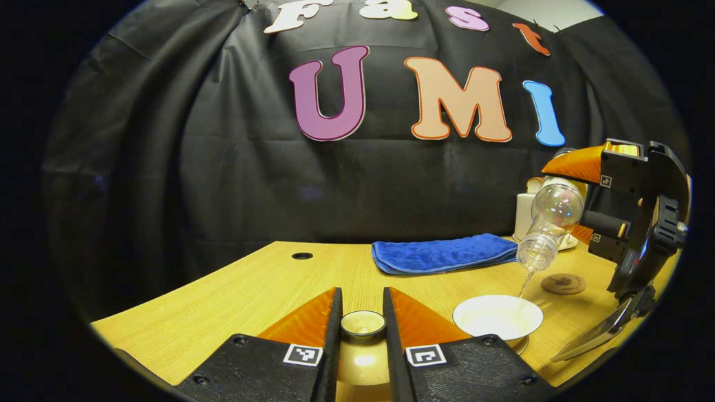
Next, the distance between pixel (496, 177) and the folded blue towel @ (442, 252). about 34.4 centimeters
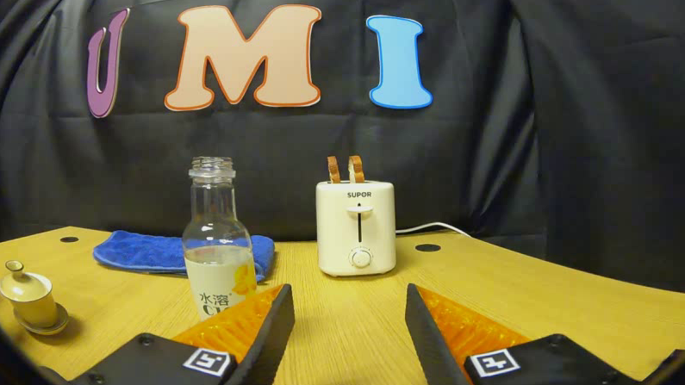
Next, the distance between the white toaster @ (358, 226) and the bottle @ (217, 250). about 22.6 centimeters
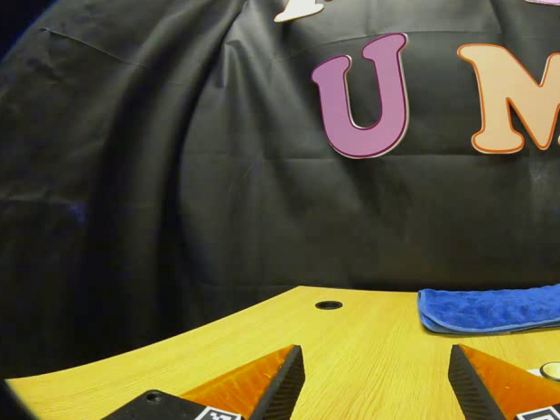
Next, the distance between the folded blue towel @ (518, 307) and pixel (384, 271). about 32.4 centimeters
